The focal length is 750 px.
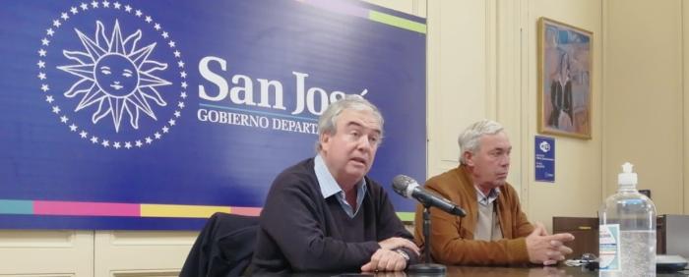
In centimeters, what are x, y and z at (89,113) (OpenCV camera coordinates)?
(-94, -9, 277)

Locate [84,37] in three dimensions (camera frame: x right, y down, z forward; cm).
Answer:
(-96, -37, 277)

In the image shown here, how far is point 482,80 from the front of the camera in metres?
4.39

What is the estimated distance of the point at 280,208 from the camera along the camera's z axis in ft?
6.86

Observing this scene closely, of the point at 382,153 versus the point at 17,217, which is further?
the point at 382,153

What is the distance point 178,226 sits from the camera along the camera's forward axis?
3014 millimetres

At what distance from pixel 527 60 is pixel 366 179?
245cm

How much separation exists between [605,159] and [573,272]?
10.5ft

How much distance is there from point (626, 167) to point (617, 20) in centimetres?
389

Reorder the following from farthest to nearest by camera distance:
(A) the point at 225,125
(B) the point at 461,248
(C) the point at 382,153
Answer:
(C) the point at 382,153
(A) the point at 225,125
(B) the point at 461,248

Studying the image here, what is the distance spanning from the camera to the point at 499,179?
9.53ft

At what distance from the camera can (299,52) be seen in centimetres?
343

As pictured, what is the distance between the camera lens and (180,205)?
3.01 metres

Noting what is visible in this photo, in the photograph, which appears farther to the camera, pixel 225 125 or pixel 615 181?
pixel 615 181

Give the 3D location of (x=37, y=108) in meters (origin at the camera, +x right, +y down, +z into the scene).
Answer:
(-1.08, -0.11, 2.65)

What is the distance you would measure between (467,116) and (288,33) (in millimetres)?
1346

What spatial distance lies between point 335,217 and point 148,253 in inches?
42.3

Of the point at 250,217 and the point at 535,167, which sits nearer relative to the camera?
the point at 250,217

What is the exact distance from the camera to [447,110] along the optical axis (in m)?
4.15

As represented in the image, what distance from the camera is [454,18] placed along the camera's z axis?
423cm

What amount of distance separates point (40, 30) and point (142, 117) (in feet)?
1.59

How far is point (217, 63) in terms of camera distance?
3131 millimetres

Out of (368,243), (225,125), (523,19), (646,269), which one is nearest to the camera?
(646,269)
